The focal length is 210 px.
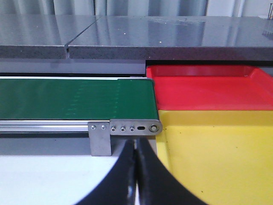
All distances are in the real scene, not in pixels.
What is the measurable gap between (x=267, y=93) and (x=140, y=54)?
13.47 inches

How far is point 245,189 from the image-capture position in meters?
0.289

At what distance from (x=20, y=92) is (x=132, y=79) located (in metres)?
0.220

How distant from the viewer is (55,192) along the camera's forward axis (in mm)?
291

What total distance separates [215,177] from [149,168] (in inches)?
10.46

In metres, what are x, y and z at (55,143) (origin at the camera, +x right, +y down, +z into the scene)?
(-0.142, 0.082, 0.378)

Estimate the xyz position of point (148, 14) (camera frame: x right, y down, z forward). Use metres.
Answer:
(0.075, -0.461, 1.171)

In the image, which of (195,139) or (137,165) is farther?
(195,139)

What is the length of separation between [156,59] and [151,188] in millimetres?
551

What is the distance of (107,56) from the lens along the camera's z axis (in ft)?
1.964

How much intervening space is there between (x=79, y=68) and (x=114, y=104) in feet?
1.049

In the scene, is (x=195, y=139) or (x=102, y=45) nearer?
(x=195, y=139)

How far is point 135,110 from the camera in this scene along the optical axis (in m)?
0.343

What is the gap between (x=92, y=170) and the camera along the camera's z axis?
12.77 inches

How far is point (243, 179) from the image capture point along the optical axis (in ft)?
0.998

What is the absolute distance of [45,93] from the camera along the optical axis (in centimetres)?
39.7

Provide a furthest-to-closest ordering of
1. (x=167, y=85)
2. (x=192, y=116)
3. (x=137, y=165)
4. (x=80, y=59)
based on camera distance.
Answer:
(x=80, y=59)
(x=167, y=85)
(x=192, y=116)
(x=137, y=165)

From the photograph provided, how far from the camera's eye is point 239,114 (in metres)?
0.410

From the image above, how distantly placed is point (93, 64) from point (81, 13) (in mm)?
662

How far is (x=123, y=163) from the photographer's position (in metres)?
0.086

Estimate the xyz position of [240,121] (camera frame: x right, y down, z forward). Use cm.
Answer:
(20.7, 4.8, 41.4)

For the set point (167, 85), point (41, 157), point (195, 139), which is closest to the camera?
point (41, 157)

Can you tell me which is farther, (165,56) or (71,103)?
(165,56)
